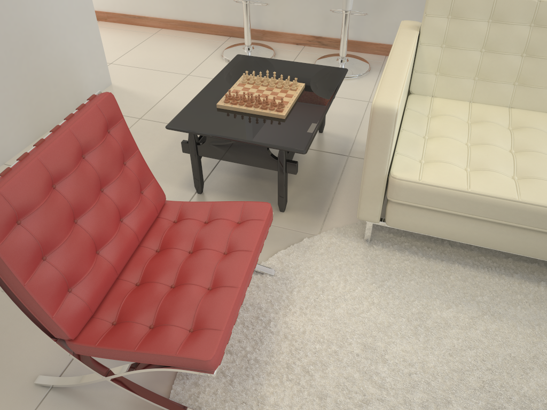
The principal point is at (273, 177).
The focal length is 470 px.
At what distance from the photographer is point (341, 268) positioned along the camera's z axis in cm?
207

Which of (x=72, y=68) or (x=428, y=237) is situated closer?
(x=428, y=237)

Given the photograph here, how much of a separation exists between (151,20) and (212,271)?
352 centimetres

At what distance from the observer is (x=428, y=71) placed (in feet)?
7.77

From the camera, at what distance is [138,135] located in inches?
117

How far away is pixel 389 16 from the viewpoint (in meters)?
3.74

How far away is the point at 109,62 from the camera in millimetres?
3863

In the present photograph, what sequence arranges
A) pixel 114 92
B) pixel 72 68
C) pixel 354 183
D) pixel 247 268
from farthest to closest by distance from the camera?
pixel 114 92
pixel 72 68
pixel 354 183
pixel 247 268

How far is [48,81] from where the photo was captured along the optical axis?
2.94 m

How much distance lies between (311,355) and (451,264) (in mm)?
781

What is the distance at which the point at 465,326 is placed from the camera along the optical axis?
1.83 m

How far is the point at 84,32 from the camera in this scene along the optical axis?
3161mm

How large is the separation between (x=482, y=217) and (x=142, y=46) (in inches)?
129

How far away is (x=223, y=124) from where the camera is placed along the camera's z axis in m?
2.26

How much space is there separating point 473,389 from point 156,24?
4.00m

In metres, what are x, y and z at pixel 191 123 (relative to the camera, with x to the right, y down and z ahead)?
(-0.39, -0.26, 2.26)

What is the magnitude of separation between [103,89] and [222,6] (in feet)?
4.45

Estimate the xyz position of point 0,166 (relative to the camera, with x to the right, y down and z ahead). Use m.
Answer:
(-1.57, -0.06, 2.71)

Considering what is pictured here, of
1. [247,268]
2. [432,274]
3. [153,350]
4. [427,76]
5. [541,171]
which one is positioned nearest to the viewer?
[153,350]

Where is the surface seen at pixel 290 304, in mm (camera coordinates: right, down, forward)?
(71, 519, 1926)

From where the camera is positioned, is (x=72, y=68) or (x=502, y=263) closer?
(x=502, y=263)

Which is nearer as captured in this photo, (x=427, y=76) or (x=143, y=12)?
(x=427, y=76)

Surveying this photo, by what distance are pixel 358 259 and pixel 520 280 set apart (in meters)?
0.68
